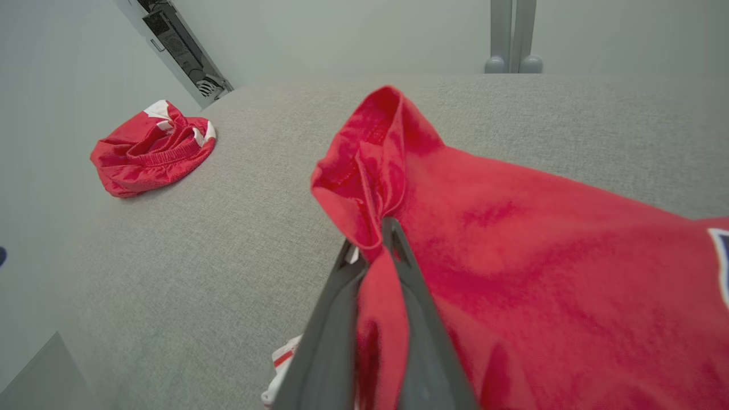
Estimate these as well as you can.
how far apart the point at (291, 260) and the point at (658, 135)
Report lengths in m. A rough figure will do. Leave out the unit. 0.30
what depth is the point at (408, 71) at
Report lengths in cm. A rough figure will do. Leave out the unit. 71
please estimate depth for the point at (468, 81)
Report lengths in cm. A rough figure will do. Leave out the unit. 34
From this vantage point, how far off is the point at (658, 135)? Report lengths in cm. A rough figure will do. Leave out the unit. 21
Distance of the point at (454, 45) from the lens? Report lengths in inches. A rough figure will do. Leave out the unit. 24
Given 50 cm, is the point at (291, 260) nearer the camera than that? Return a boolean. True
